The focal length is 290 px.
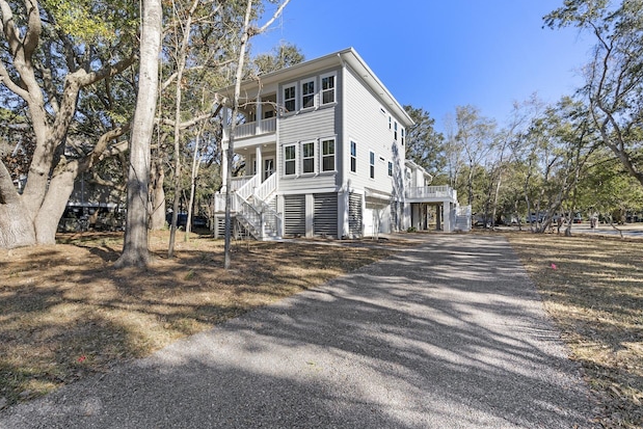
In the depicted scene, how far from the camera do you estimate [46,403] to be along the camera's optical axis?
215 centimetres

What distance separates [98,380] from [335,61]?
14025mm

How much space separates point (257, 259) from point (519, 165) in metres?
28.5

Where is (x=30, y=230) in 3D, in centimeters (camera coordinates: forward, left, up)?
(932, 923, -49)

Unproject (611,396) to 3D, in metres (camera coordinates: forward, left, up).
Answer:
(2.22, -2.20, -1.38)

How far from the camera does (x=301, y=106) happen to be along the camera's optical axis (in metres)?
14.7

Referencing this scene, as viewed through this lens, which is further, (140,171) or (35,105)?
(35,105)

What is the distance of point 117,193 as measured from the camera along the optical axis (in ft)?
83.6

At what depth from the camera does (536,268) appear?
7.37 metres

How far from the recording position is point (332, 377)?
2.48 meters

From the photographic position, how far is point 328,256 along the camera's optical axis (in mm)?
8808

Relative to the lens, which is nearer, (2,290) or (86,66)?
(2,290)

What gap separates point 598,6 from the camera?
12.9 meters

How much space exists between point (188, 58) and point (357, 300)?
12.6 m

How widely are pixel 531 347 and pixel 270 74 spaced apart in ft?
48.9

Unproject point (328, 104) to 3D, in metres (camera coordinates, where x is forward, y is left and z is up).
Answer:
(13.88, -0.35, 5.21)

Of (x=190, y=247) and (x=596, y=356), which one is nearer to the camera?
(x=596, y=356)

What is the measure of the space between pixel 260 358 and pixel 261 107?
15906 millimetres

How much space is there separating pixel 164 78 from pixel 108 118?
5.97 metres

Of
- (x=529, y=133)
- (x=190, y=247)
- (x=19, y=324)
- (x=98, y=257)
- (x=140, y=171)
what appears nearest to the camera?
(x=19, y=324)

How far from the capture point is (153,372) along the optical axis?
8.51 feet

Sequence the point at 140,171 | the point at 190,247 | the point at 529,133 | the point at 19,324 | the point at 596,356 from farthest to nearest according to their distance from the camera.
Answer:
1. the point at 529,133
2. the point at 190,247
3. the point at 140,171
4. the point at 19,324
5. the point at 596,356

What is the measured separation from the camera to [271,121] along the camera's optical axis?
15.6 m
